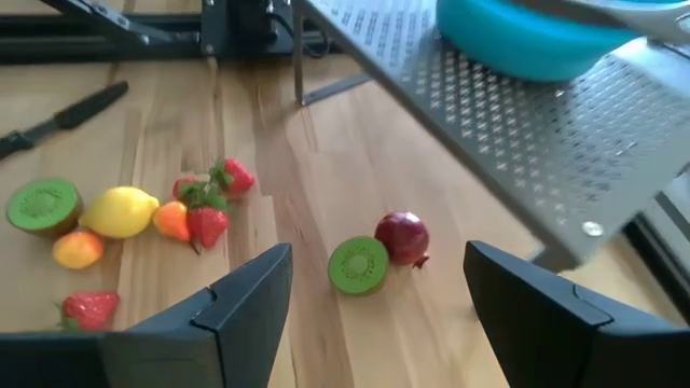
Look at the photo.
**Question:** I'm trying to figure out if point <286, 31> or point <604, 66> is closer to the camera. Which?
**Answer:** point <604, 66>

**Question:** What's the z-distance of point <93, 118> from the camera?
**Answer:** 37.4 cm

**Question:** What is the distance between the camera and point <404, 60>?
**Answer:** 27.0 cm

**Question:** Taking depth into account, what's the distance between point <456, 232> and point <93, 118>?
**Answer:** 40.5 cm

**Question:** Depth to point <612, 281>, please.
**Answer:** 34.1 cm

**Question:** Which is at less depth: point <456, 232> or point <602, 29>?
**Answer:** point <602, 29>

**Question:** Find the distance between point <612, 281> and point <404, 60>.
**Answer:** 29.7 cm

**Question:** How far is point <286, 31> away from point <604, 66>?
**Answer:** 35.7 cm

